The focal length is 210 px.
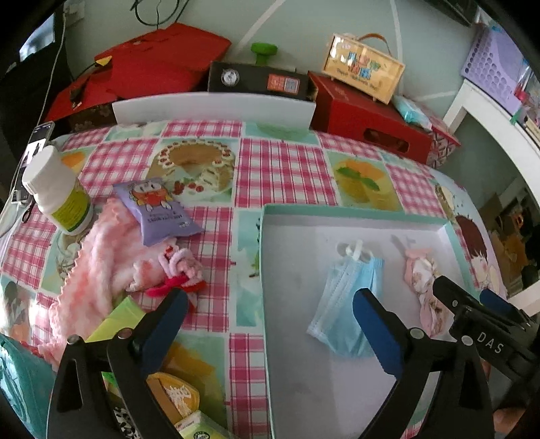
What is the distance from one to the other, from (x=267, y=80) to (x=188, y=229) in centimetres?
29.1

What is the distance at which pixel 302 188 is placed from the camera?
9.60 inches

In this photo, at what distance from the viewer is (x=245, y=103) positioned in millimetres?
311

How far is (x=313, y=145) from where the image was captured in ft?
0.96

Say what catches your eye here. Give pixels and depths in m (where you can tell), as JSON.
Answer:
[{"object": "black box", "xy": [256, 80], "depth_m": 0.287}, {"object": "purple snack packet", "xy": [158, 209], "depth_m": 0.174}, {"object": "blue face mask", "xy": [341, 304], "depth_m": 0.153}, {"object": "pink fluffy knit", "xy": [94, 270], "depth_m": 0.128}, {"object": "white bottle", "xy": [57, 188]}, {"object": "red bow", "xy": [163, 289]}]

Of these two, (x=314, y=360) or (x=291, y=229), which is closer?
(x=314, y=360)

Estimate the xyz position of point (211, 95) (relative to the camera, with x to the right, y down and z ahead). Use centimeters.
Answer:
(-9.9, -23.7, 29.2)

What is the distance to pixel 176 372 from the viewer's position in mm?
124

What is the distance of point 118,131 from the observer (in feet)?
0.83

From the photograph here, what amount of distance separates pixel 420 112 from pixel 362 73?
19.1 cm

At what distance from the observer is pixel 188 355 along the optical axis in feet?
0.44

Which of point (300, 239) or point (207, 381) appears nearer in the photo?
point (207, 381)

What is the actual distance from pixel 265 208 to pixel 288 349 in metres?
0.12

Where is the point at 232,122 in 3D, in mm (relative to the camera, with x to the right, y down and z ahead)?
(-58, -173, 292)

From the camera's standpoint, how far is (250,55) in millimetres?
440

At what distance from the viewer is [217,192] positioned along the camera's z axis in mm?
220

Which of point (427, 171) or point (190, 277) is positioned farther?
point (427, 171)

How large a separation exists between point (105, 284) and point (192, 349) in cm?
9.0
